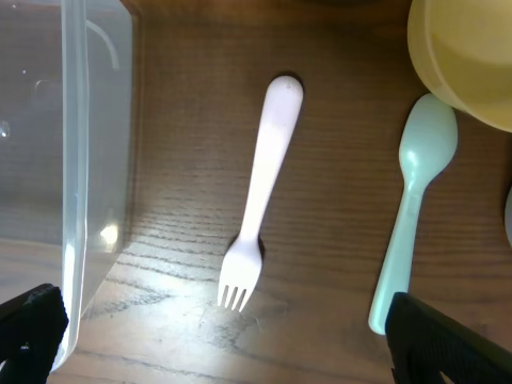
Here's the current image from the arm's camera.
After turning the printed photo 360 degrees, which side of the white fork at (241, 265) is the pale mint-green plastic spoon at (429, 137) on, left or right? right
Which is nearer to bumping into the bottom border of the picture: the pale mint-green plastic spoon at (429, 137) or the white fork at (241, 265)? the white fork
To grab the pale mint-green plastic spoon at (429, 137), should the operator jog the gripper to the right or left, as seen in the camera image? right
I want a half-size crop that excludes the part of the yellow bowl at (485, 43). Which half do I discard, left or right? right
